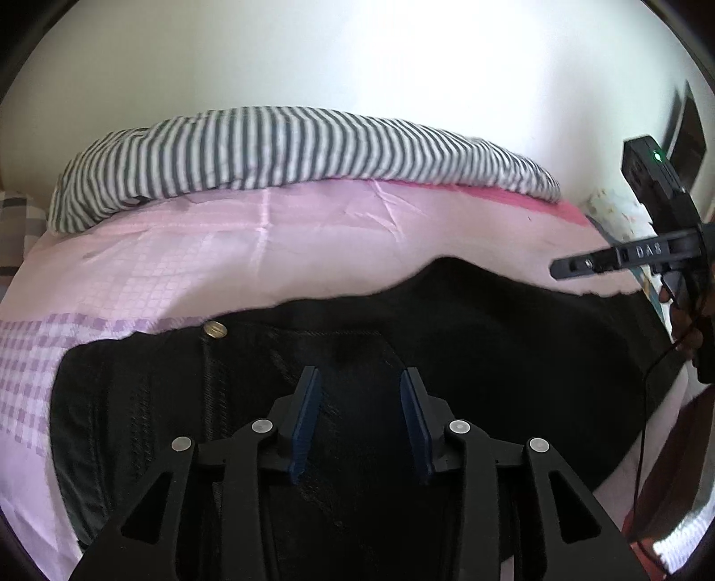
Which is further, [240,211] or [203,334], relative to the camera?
[240,211]

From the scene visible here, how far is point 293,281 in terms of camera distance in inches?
8.71

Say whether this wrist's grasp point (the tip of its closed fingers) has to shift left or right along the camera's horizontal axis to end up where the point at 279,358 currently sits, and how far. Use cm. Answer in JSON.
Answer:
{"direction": "left", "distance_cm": 4.0}

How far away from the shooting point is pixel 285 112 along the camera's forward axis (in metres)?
0.29

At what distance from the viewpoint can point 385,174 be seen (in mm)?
362

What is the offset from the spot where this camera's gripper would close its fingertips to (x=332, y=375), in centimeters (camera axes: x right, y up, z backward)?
(-1.2, -0.4, -0.6)

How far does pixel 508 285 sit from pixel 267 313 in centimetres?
19.8

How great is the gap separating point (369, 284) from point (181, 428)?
178 millimetres

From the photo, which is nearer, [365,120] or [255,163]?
[255,163]

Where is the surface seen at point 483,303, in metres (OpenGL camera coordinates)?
(0.101, -0.003, -0.203)

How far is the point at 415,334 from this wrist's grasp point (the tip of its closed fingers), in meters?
0.05

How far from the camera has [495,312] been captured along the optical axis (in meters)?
0.20

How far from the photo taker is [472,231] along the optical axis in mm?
325

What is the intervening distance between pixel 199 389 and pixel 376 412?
9.0 cm

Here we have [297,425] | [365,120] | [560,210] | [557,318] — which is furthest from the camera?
[560,210]

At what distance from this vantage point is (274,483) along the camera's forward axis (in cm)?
6.3

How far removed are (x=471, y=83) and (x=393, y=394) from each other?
23.37 inches

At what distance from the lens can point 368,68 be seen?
1.156ft

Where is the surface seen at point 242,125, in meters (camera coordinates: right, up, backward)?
(-0.137, 0.209, -0.261)

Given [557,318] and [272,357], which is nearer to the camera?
[272,357]

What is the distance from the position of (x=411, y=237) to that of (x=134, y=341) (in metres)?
0.27

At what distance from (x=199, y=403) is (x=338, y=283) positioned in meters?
0.15

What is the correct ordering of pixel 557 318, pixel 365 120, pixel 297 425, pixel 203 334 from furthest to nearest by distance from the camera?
pixel 365 120 > pixel 557 318 > pixel 203 334 > pixel 297 425

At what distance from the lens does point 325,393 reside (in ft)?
0.43

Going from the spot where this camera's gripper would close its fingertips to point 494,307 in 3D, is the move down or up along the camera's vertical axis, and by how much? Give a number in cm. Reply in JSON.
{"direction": "up", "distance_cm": 2.9}

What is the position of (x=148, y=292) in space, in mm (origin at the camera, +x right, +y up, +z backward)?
(-176, 6, -184)

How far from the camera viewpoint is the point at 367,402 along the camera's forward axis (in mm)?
133
